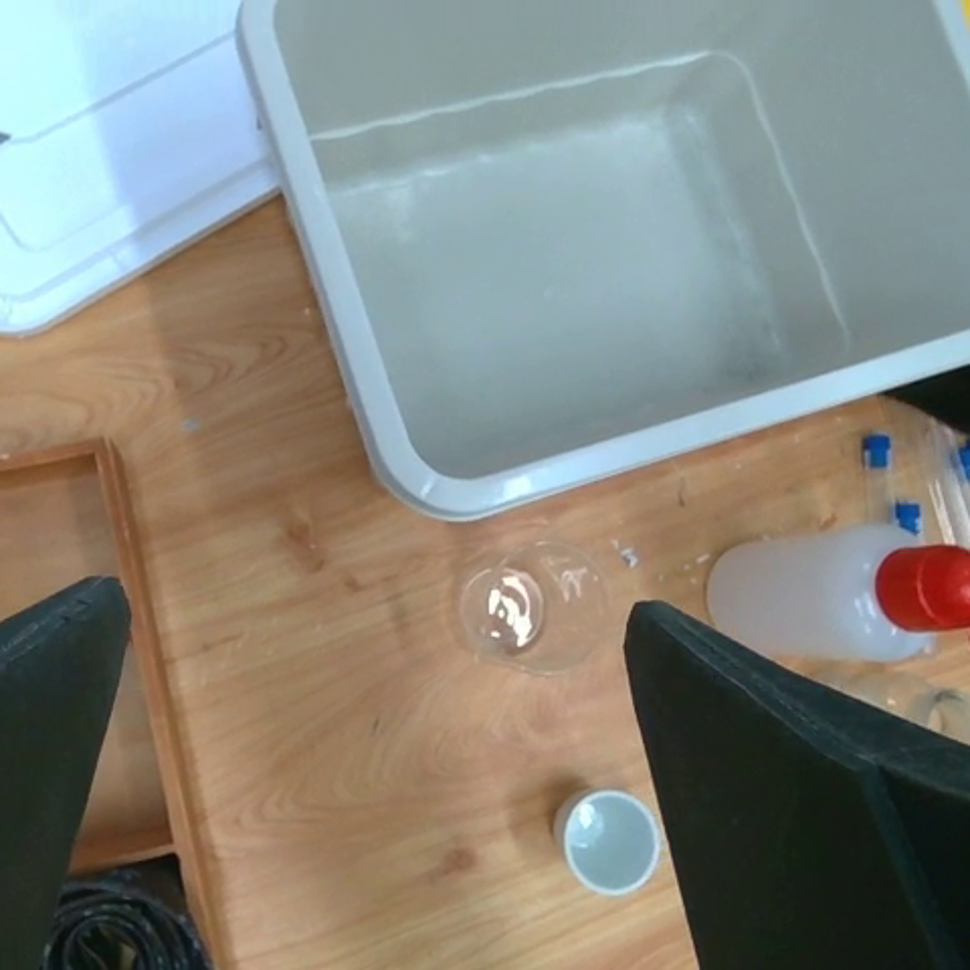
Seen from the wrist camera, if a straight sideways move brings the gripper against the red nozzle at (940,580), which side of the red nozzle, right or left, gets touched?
left

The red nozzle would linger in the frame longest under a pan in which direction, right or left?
right

